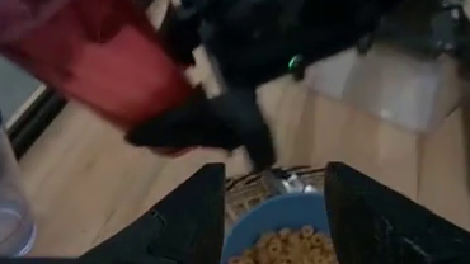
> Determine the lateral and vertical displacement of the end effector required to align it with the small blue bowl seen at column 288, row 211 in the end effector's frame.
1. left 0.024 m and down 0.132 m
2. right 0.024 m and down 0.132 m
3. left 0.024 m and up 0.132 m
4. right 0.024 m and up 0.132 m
2
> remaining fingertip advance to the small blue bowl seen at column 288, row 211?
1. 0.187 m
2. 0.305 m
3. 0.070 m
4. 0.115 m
1
